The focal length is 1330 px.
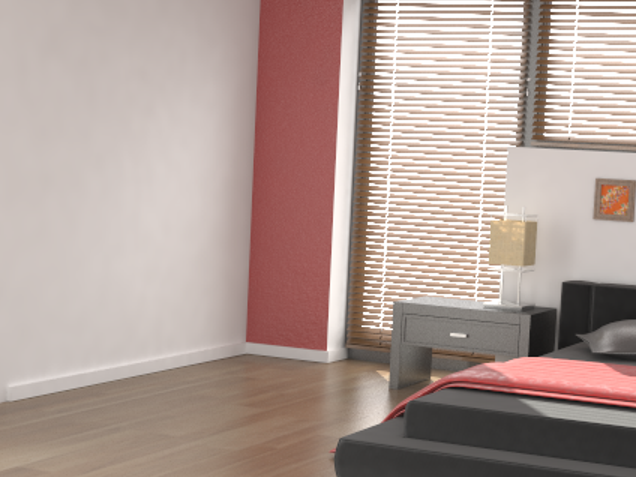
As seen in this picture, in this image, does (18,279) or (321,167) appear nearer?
(18,279)

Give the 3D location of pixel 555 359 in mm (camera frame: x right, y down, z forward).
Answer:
(941, 479, 5206)

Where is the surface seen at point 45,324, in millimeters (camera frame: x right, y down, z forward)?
(-1163, 376, 5934)

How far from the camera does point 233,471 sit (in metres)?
4.59

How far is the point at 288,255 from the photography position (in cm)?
728

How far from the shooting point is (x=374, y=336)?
23.8 ft

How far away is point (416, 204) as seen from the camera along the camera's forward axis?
711cm

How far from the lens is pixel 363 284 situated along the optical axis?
727 cm

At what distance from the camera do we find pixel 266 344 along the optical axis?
24.1 ft

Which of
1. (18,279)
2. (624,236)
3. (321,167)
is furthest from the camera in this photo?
(321,167)

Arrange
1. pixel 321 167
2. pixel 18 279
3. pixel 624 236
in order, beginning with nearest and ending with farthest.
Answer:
pixel 18 279 < pixel 624 236 < pixel 321 167

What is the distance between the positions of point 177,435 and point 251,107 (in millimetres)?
2603

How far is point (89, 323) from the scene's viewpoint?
6197 millimetres

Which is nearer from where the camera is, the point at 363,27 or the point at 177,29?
the point at 177,29

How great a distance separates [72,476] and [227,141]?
9.73 feet

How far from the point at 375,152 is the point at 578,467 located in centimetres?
355

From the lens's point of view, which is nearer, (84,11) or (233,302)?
(84,11)

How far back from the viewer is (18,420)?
5351mm

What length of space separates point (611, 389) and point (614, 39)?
2744mm

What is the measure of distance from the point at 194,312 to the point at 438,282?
1284 millimetres

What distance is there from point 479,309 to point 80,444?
208 centimetres

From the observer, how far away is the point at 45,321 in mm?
5935

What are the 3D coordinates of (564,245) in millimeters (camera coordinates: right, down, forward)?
(1207, 31, 6439)
